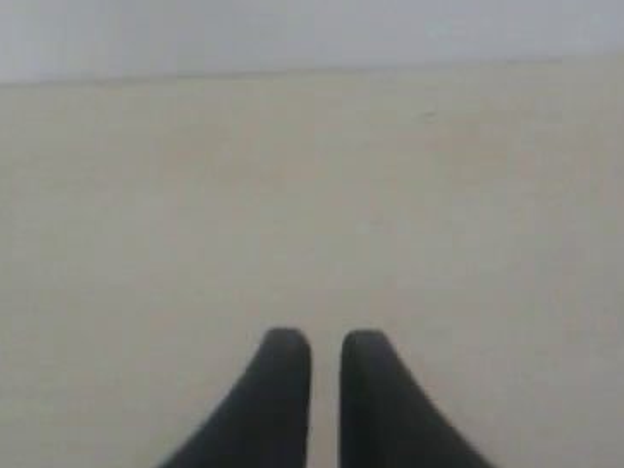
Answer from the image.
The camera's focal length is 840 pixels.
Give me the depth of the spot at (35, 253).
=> 487 mm from the camera.
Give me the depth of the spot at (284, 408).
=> 93 mm from the camera.
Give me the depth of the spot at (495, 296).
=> 441 mm from the camera.
